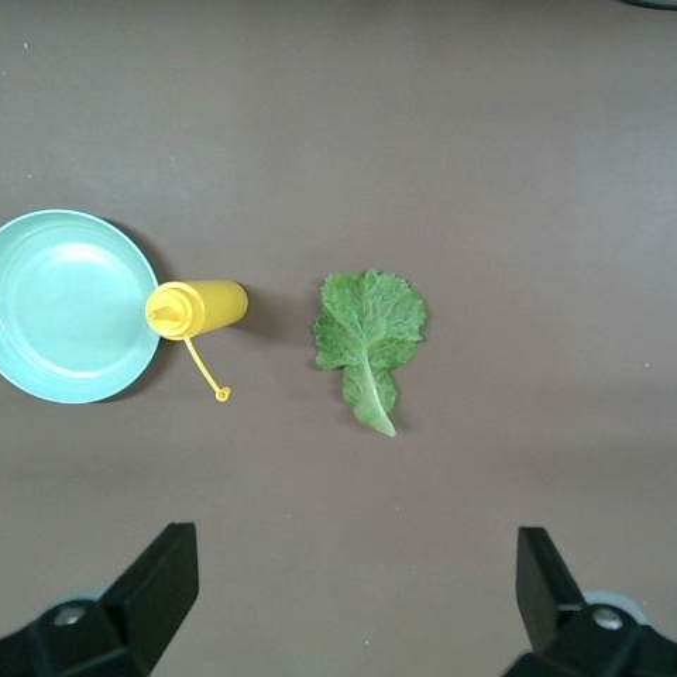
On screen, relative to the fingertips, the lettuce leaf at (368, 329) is higher.
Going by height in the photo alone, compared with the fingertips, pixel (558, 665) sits lower.
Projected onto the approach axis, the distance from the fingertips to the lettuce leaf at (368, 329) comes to 40.3 cm.
